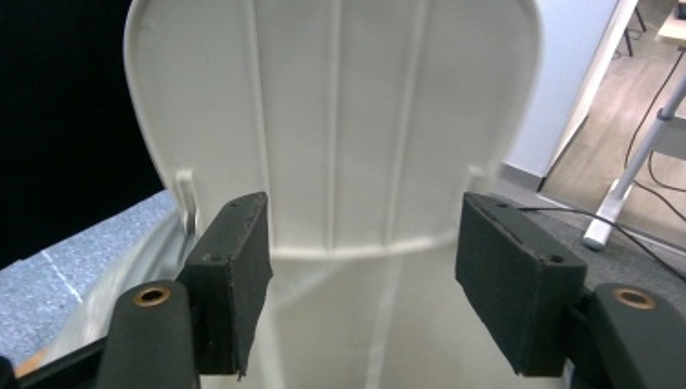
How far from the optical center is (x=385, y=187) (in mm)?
201

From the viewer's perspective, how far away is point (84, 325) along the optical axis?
16.7 centimetres

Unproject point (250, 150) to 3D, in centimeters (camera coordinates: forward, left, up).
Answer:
(18.4, 4.3, 2.0)

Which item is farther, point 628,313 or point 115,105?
point 115,105

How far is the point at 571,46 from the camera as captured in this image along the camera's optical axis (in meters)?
1.365

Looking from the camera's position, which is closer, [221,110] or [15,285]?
[221,110]

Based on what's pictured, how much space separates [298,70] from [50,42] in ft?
3.317

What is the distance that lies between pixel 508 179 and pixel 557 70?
0.484m

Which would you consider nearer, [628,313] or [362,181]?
[628,313]

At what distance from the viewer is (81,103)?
987 mm

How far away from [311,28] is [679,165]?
92.59 inches

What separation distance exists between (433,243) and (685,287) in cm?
153.9

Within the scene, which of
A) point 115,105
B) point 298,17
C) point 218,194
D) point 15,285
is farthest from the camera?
point 15,285

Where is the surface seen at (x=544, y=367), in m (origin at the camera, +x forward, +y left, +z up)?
(0.077, -0.039, -0.033)

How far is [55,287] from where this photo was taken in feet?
3.992

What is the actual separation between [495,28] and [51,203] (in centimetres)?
124.6

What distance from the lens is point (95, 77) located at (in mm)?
985

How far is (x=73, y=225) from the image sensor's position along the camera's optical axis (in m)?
1.134

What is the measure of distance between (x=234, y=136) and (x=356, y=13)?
0.074 m

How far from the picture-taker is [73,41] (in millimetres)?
913

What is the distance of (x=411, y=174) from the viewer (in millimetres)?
198

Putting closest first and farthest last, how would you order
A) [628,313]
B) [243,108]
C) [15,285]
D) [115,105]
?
[628,313] < [243,108] < [115,105] < [15,285]

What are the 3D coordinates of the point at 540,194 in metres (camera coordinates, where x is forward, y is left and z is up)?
(1.663, -0.817, 0.000)
